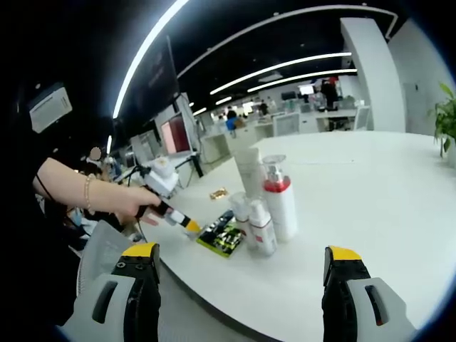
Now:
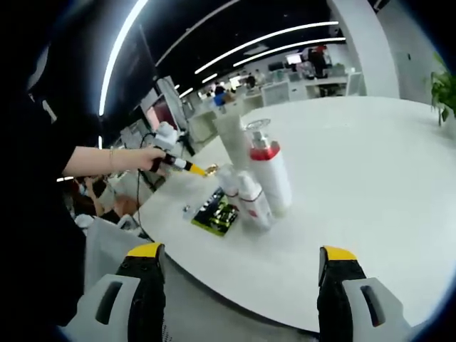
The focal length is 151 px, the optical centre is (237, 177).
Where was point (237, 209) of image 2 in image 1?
[244, 233]
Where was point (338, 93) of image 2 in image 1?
[347, 127]
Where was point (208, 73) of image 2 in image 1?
[223, 95]
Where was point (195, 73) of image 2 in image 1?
[210, 93]
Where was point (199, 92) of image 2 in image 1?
[212, 113]
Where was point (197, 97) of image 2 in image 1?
[209, 118]
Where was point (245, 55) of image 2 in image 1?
[260, 81]
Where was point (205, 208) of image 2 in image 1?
[211, 229]
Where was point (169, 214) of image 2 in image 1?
[174, 230]
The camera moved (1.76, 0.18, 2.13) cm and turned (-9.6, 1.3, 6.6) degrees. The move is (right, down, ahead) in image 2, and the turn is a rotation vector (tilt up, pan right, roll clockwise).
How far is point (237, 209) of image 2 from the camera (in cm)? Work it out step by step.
Same point in image 1: (244, 233)
Lens distortion: small
With the camera's turn undone = (244, 233) rotated by (9.6, -1.3, -6.6) degrees = (245, 205)
Disparity in x = 245 - 237 = 8 px, too small to triangulate
Depth ≈ 25.1 cm
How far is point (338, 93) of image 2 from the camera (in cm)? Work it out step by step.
Same point in image 1: (347, 127)
Lens distortion: too large to triangulate
Depth ≈ 199.3 cm
